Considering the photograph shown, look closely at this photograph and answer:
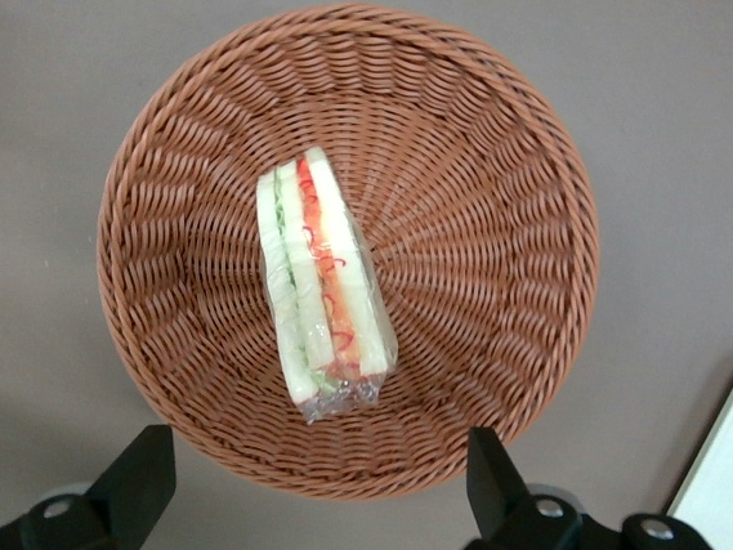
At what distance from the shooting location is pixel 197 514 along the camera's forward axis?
1.232ft

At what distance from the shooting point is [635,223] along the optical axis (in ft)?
1.128

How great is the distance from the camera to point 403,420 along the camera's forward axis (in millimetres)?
343

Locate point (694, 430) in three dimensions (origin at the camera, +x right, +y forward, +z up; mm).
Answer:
(244, 372, -116)

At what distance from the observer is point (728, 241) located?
0.347 m

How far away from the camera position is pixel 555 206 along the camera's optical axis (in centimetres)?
29.3

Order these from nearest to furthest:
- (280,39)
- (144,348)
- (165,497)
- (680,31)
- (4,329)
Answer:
1. (165,497)
2. (280,39)
3. (144,348)
4. (680,31)
5. (4,329)

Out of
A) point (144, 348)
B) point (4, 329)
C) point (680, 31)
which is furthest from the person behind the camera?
point (4, 329)

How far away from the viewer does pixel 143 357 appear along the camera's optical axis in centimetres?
30.1

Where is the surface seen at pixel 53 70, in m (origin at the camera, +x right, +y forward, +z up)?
(-0.203, 0.319, 0.133)

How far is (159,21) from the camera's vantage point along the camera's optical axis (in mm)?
316

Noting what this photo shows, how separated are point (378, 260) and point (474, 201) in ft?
0.241

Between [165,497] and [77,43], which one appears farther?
[77,43]

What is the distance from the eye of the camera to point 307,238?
257 millimetres

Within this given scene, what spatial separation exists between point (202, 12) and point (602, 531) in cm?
34.2

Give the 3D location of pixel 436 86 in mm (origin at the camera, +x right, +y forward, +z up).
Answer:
(41, 294, 111)

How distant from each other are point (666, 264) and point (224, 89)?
0.314 meters

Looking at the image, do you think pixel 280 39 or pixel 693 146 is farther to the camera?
pixel 693 146

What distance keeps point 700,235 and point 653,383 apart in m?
0.110

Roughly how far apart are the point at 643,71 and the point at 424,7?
5.89 inches

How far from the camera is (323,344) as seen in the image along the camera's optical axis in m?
0.228

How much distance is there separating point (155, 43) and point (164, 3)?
2.5 cm

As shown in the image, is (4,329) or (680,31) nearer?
(680,31)
